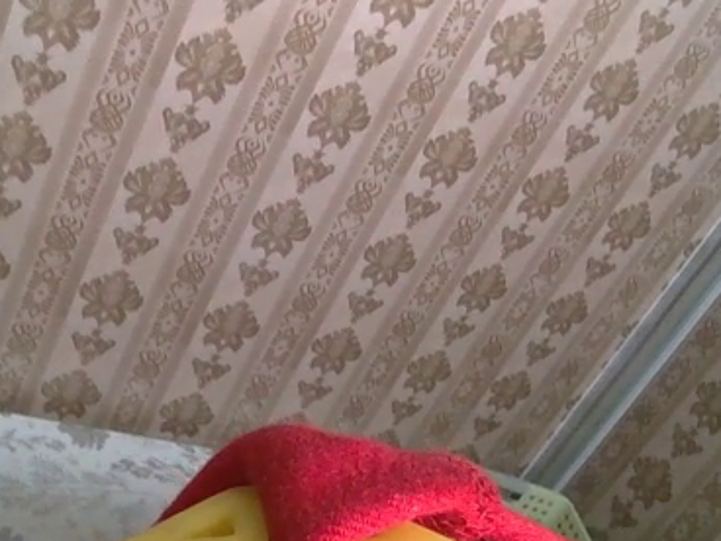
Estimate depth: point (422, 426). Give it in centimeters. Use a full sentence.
Point (422, 426) appears at a camera distance of 105.5 cm.
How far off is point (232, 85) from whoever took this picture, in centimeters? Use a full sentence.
The distance from the camera to point (232, 85) is 70.5 cm.
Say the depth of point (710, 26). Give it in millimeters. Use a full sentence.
Point (710, 26) lies at roughly 852 mm from the camera.
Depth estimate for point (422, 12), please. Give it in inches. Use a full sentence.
Point (422, 12) appears at a camera distance of 28.8 in.
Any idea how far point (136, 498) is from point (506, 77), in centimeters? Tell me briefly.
Straight-line distance, point (136, 498) to point (506, 77): 58.4 cm.
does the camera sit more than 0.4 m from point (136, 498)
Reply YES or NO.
YES.
